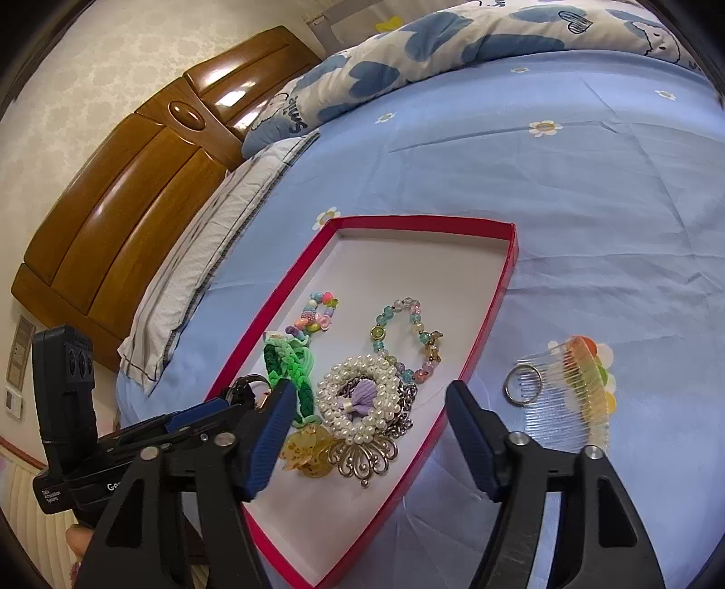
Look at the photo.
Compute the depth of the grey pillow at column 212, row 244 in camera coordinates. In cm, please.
50.9 centimeters
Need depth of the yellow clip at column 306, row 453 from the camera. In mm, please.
164 millimeters
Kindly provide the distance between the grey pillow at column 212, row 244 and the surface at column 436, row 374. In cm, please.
53.1 centimeters
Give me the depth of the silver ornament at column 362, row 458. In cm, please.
15.8 centimeters
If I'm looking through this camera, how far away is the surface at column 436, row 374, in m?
0.175 meters
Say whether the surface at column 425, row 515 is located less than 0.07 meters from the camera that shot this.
No
